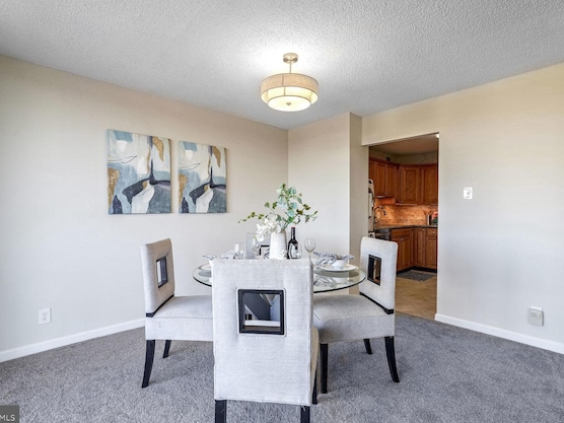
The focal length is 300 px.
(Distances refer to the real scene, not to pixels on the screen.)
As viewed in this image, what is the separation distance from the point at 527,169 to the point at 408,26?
5.81 ft

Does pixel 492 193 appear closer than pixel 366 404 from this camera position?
No

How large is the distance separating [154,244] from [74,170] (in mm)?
1255

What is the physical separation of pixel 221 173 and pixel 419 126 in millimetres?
2417

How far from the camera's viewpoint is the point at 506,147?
2.88 metres

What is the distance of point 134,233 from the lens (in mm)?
3055

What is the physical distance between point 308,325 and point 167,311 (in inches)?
45.0

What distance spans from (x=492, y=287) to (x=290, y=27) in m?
2.97

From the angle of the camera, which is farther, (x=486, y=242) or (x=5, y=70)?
(x=486, y=242)

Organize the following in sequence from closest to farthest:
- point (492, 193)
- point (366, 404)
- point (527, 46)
point (366, 404) < point (527, 46) < point (492, 193)

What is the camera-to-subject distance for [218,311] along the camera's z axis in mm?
1440

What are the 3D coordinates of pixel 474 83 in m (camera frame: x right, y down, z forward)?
(1.87, -1.25, 2.97)

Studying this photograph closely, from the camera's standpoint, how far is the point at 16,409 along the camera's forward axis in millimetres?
1783

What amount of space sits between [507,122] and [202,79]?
291cm

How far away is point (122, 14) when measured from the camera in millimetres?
1872

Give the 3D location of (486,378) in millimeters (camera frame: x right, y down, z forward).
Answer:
(1446, 1188, 2165)

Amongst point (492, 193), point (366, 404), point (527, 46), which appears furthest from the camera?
point (492, 193)

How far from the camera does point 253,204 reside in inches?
163

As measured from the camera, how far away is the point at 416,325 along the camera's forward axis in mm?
3151

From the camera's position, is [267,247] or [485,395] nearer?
[485,395]

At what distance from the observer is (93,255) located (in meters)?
2.80

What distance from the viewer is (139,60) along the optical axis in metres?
2.45

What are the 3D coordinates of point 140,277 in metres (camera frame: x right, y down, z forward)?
(-1.49, 0.69, 3.10)
